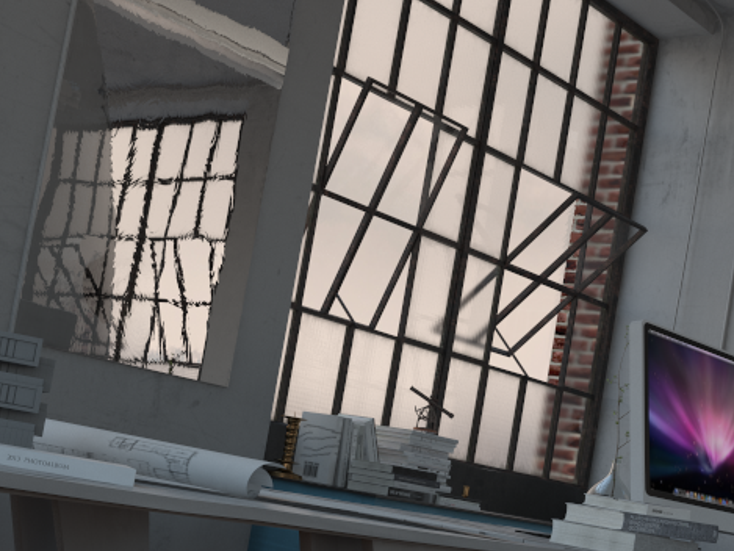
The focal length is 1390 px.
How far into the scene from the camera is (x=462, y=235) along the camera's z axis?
591 centimetres

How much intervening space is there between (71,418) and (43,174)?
0.71 meters

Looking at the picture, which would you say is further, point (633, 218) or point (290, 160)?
point (633, 218)

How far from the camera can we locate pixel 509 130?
615 cm

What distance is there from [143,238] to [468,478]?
84.6 inches

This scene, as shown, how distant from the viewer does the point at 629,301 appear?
6789 mm

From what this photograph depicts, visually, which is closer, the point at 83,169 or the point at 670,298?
the point at 83,169

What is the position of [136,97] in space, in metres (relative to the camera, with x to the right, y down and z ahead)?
(-0.68, -0.52, 4.14)

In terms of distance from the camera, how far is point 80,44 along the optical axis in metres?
3.98

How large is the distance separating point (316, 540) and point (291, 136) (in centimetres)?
272

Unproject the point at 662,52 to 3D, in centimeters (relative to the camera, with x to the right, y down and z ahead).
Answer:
(147, -110, 700)

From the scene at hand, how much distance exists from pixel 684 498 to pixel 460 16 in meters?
2.98

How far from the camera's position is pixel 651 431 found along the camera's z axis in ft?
10.9

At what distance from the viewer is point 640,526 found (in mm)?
2768

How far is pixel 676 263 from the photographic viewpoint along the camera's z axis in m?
6.67

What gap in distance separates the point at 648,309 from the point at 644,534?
4059 millimetres

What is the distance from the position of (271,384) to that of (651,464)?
5.47ft

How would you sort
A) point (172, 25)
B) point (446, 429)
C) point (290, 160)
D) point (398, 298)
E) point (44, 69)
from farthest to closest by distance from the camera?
point (398, 298)
point (446, 429)
point (290, 160)
point (172, 25)
point (44, 69)

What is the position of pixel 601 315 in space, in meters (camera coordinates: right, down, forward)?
(1.14, 0.20, 6.78)

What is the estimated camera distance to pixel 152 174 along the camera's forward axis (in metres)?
4.19

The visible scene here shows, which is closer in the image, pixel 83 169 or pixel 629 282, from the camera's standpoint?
pixel 83 169

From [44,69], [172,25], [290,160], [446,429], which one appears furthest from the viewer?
[446,429]

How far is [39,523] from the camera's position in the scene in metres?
2.63
